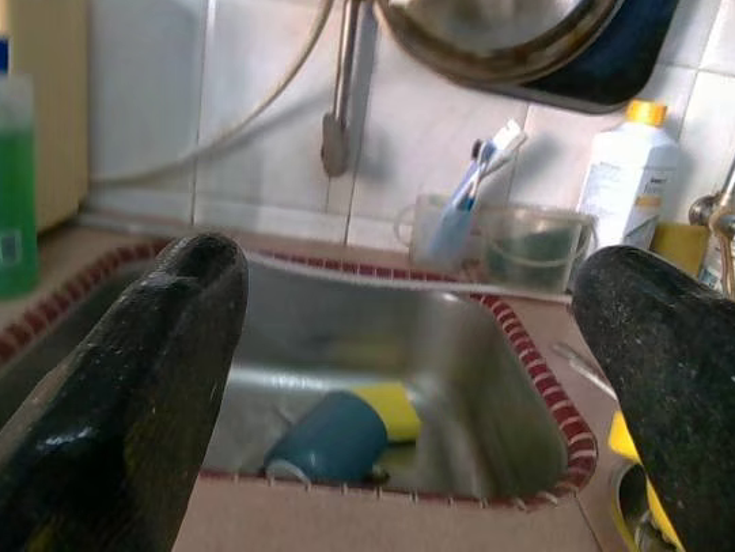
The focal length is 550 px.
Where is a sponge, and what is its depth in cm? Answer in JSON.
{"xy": [389, 401], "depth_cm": 60.9}
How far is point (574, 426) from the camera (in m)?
0.395
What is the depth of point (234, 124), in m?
0.651
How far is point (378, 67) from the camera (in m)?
0.643
